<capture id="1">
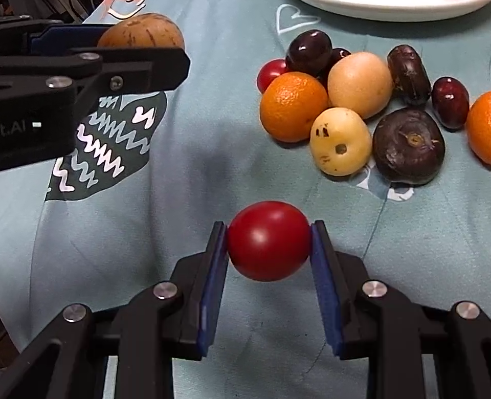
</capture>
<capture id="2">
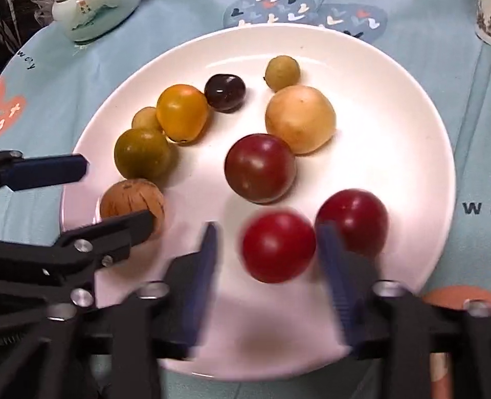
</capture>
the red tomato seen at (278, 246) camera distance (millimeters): 114
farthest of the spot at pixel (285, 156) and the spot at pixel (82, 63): spot at pixel (82, 63)
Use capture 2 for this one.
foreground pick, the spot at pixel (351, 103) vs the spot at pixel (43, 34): spot at pixel (351, 103)
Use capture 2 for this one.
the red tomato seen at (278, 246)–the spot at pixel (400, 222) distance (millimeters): 86
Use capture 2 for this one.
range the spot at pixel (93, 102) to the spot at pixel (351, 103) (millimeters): 243
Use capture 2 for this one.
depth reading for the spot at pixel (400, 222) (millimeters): 159
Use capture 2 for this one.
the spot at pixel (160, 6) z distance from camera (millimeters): 343
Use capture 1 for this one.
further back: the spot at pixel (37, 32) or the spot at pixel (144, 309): spot at pixel (37, 32)
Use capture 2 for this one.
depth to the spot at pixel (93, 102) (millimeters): 279
